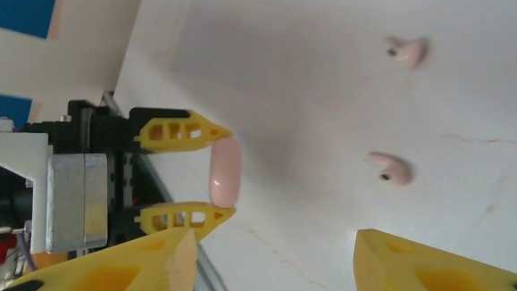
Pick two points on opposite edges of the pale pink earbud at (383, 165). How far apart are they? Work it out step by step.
Physical size: about 3.1 cm
Endpoints: (366, 159), (411, 177)
Size in pixels = sqrt((411 - 366)^2 + (177 - 159)^2) = 48 px
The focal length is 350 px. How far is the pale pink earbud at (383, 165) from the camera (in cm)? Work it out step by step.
Depth = focal length * physical size / size in pixels = 350 * 3.1 / 48 = 22.6 cm
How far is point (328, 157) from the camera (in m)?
0.26
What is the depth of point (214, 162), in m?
0.23
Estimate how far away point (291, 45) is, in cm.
31.0
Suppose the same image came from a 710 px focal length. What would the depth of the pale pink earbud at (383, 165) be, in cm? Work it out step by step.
Depth = focal length * physical size / size in pixels = 710 * 3.1 / 48 = 45.9 cm
